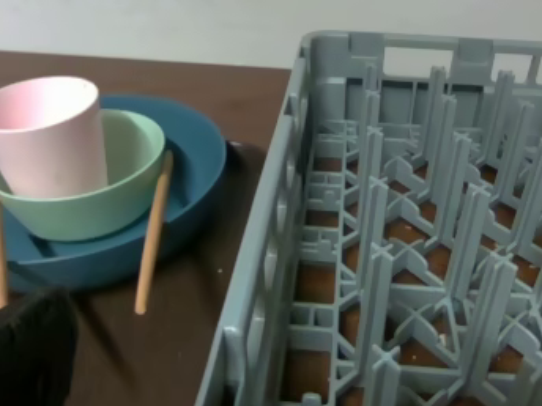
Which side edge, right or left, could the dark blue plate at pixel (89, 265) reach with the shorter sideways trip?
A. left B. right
A.
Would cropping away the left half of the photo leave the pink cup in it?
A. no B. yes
A.
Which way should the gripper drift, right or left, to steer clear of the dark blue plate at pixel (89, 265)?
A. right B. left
A.
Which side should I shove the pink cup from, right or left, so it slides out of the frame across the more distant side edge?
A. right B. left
B.
